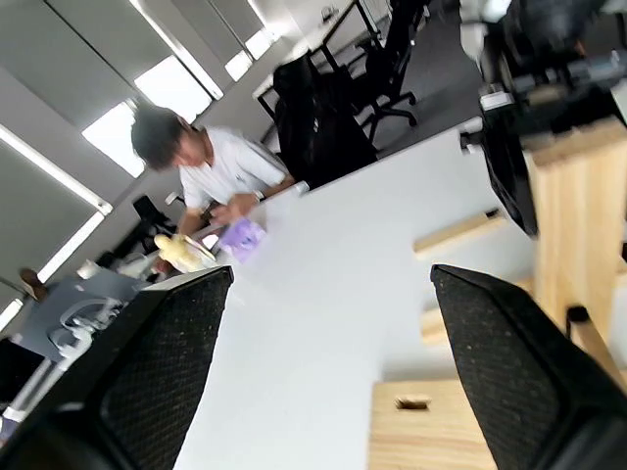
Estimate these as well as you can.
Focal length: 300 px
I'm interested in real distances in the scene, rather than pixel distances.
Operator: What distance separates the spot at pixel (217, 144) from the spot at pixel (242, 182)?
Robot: approximately 5.7 in
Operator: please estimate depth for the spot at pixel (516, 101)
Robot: approximately 6.8 in
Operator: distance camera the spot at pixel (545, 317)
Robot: approximately 2.4 in
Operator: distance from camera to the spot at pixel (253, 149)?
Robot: approximately 38.9 in
